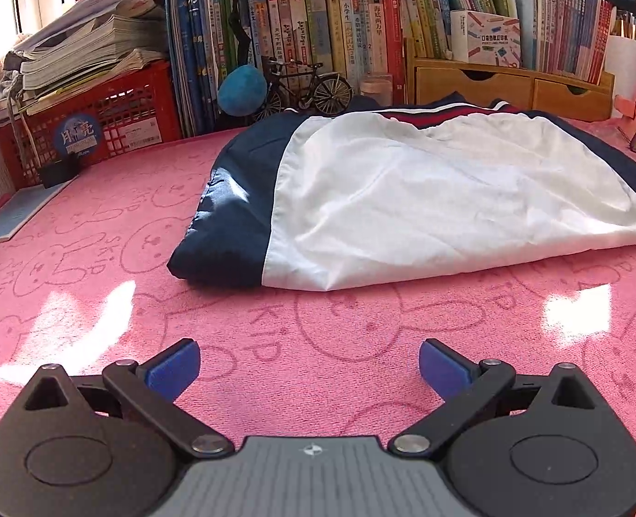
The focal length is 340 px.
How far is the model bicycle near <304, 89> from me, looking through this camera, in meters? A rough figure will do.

0.50 meters

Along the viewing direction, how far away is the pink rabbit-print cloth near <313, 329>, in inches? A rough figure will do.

7 inches

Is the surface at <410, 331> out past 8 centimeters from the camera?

yes

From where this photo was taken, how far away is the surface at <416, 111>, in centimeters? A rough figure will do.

38 centimeters

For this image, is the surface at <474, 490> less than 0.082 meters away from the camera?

yes

